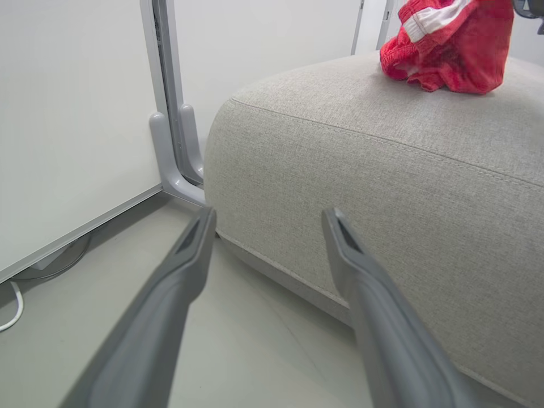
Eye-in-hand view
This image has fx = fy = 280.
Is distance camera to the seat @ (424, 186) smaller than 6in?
No.
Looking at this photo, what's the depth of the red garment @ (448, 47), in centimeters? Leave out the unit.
28.4
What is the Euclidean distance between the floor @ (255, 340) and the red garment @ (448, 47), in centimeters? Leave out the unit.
47.2
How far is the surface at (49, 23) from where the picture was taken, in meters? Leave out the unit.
0.367
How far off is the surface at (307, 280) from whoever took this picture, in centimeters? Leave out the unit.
38.6
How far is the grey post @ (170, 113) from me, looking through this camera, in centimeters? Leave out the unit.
61.2
